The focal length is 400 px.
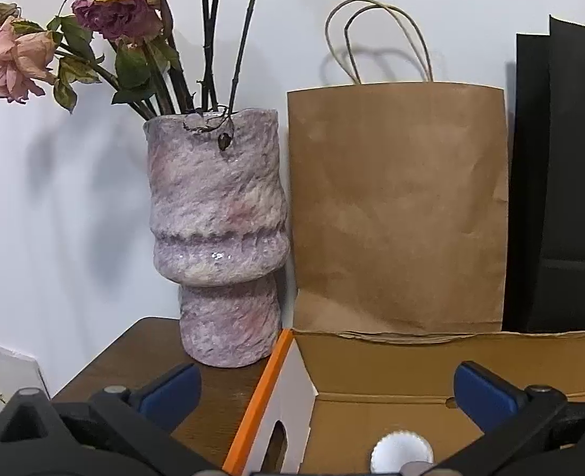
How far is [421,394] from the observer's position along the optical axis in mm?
305

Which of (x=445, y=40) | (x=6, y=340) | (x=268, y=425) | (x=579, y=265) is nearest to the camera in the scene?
(x=268, y=425)

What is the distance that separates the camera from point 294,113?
0.372 m

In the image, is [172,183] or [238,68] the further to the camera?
[238,68]

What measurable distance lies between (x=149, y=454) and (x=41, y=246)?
629mm

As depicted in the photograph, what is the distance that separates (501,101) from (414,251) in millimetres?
162

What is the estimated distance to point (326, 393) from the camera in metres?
0.319

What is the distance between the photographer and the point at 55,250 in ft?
1.817

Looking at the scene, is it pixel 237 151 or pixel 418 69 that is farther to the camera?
pixel 418 69

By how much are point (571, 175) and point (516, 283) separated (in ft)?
0.383

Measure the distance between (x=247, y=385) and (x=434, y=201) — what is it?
9.35 inches

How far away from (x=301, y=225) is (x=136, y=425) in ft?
1.047

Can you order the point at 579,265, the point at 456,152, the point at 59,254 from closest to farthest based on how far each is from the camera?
the point at 579,265, the point at 456,152, the point at 59,254

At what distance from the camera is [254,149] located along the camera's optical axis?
329 millimetres

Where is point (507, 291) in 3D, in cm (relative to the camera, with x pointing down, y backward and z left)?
(5.0, -34.5, -21.0)

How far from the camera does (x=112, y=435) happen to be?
0.075 metres

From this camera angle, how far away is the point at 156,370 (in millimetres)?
376

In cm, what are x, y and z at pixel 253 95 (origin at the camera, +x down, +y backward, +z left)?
(-15.5, -41.3, 4.5)

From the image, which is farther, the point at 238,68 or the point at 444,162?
the point at 238,68

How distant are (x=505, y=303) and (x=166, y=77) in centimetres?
37.8

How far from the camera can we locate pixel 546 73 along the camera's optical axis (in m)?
0.249

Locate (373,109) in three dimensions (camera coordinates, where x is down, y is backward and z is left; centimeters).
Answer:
(-11.6, -33.8, -7.1)

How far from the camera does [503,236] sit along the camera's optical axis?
321mm
